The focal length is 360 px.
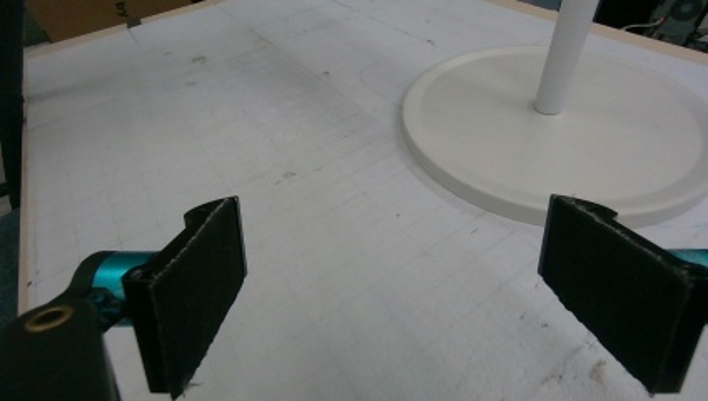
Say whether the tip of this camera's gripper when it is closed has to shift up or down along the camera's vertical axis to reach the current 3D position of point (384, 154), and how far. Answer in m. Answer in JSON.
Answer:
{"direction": "up", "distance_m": 0.039}

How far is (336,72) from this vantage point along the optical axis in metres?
0.351

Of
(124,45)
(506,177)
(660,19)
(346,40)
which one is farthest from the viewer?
(660,19)

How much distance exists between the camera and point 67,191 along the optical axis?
262 mm

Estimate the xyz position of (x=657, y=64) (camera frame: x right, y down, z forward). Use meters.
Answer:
(0.259, -0.116, 0.308)

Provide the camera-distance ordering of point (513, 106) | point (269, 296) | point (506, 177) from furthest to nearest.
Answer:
point (513, 106) → point (506, 177) → point (269, 296)

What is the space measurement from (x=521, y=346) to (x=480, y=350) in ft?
0.060

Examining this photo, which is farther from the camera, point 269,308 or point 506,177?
point 506,177

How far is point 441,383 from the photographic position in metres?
0.151

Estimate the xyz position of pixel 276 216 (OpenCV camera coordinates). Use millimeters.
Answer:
(-48, 10, 227)

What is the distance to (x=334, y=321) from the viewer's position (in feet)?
0.574

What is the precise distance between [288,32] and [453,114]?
26.3 cm

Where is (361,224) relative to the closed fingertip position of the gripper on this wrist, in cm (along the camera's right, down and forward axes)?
(-0.4, 0.8, 10.3)

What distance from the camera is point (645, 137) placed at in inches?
9.05

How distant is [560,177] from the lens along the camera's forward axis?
8.34 inches

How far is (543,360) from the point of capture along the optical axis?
0.154 m

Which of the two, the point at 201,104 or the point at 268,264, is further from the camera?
the point at 201,104

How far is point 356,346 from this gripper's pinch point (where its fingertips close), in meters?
0.081

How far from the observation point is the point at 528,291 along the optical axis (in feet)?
0.578

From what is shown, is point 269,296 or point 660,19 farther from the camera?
point 660,19

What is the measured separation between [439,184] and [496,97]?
0.098 meters

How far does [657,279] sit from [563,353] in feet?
0.364

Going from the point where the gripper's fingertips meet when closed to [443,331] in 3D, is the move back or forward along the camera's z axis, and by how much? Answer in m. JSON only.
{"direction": "forward", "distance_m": 0.054}

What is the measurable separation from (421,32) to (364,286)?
1.047ft

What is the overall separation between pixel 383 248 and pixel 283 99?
0.187 meters

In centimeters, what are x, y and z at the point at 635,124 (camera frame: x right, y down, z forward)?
(18.7, -5.0, 23.9)

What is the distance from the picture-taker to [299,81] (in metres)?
0.345
